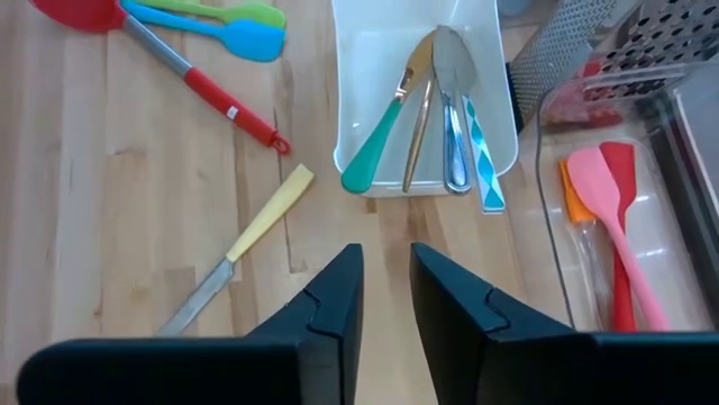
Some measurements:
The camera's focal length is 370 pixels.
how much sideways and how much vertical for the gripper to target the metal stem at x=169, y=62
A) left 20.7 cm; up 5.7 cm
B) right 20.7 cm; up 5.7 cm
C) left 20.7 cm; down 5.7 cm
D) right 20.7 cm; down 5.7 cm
A
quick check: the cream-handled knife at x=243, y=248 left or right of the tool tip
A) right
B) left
B
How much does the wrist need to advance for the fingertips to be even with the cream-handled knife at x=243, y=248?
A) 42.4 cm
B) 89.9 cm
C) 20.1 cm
C
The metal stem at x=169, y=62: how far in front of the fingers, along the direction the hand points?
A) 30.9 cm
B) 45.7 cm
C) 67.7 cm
A
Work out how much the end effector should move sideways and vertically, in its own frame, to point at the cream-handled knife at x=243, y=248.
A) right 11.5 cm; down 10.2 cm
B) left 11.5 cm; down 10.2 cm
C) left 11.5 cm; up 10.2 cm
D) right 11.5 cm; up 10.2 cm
B
